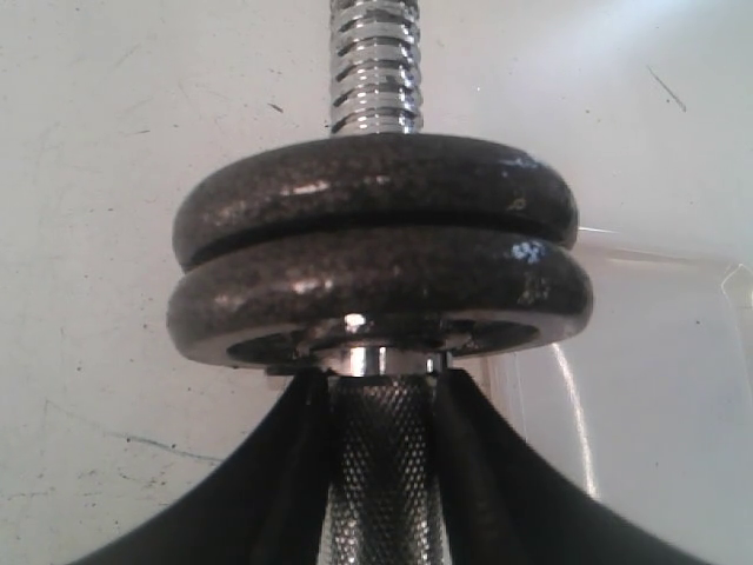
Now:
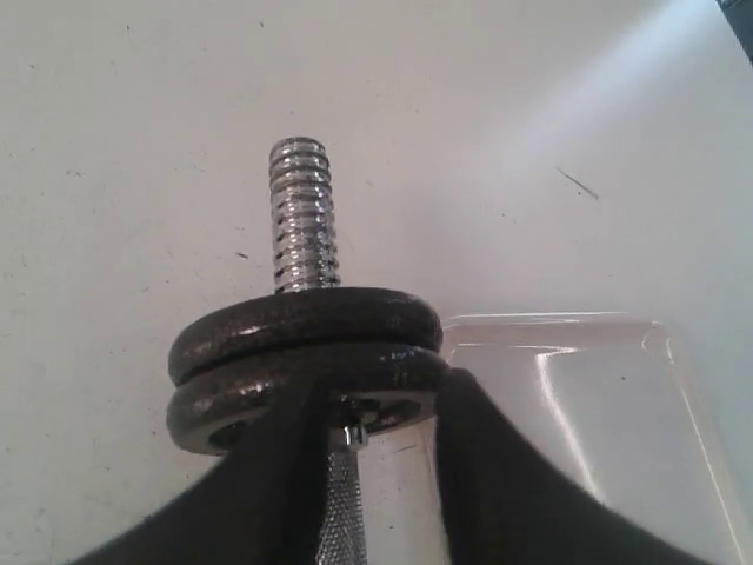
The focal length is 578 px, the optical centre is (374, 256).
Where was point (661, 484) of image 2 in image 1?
[724, 446]
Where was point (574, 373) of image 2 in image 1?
[648, 312]
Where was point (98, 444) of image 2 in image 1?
[68, 334]
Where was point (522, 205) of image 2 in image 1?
[609, 104]
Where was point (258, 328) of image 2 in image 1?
moved
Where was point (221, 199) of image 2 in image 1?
[252, 28]
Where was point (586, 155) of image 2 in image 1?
[678, 58]
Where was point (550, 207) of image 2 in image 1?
[637, 112]
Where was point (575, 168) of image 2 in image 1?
[667, 71]
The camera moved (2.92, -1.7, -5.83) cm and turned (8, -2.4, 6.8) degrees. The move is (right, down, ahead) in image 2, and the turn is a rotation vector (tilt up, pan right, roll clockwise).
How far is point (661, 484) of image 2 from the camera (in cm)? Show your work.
Same point in image 1: (724, 446)
Lens distortion: small
With the camera's turn undone = (724, 446) rotated by (-8, 2.4, -6.8) degrees = (805, 498)
Disparity in x = 805 - 661 = 144 px
Pixels from centre = 805 - 374 = 431 px
Depth = (focal length · move right - pixels from centre · move ahead) / disparity = (578 · 2.92 - 431 · (-5.83)) / 144 = (1687.76 - (-2512.73)) / 144 = 4200.49 / 144 = 29.2 cm
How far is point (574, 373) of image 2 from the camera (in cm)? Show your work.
Same point in image 1: (648, 312)
Lens distortion: small
With the camera's turn undone = (648, 312) rotated by (-8, 2.4, -6.8) degrees = (694, 361)
Disparity in x = 694 - 574 = 120 px
Pixels from centre = 694 - 374 = 320 px
Depth = (focal length · move right - pixels from centre · move ahead) / disparity = (578 · 2.92 - 320 · (-5.83)) / 120 = (1687.76 - (-1865.6)) / 120 = 3553.36 / 120 = 29.6 cm
